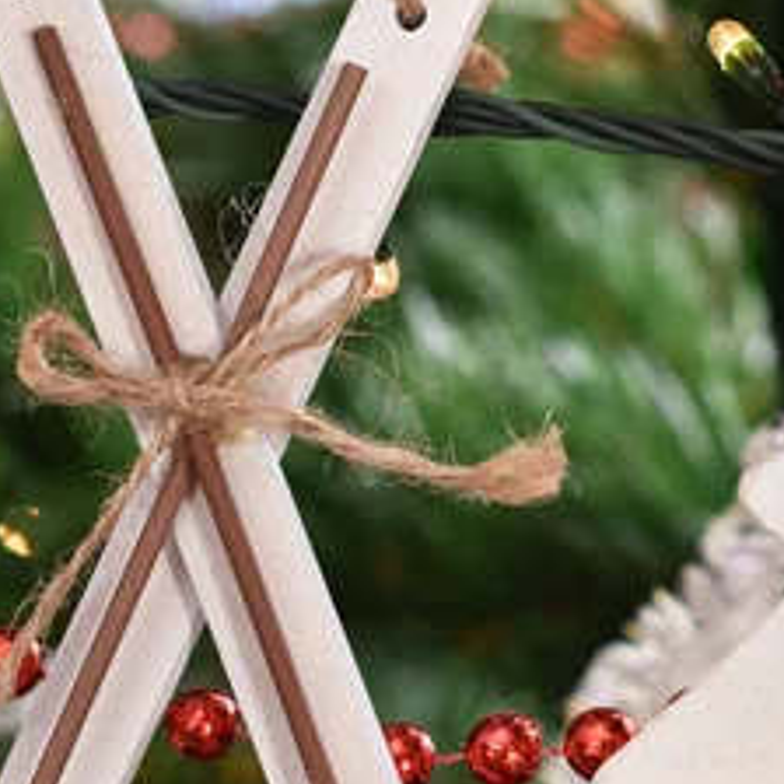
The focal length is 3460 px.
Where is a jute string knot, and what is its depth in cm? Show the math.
Pixel: (239, 411)
Edge pixels: (29, 390), (554, 432)
Size in the image = sqrt((554 - 29)^2 + (432 - 390)^2) = 527 px
Actual size ≈ 5.1 cm
Distance = focal length * actual size / size in the image = 3460 * 5.1 / 527 = 33.5 cm
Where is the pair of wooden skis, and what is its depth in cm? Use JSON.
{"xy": [204, 495], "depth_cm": 33.6}
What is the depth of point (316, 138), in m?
0.33
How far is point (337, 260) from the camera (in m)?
0.33
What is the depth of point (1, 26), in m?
0.34
